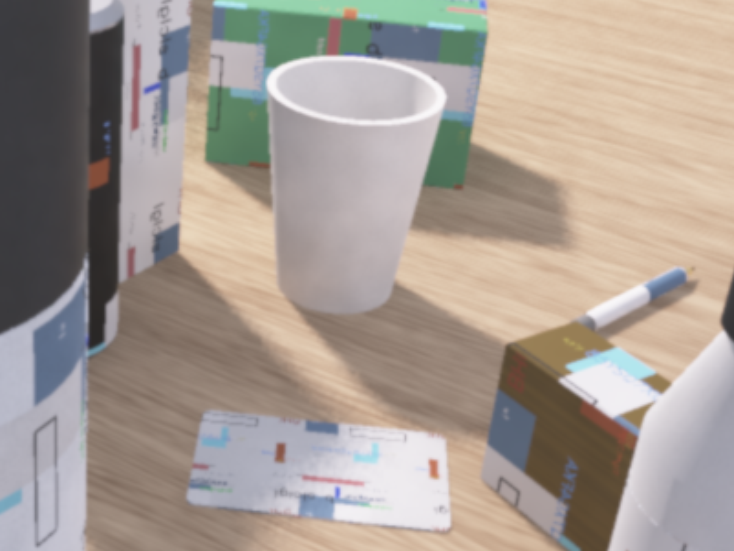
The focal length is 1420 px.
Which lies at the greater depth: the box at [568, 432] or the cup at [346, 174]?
cup
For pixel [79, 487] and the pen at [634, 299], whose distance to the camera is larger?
pen at [634, 299]
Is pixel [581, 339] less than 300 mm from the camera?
No.
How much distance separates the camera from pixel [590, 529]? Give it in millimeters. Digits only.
449
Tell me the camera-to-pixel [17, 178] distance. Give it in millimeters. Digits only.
237
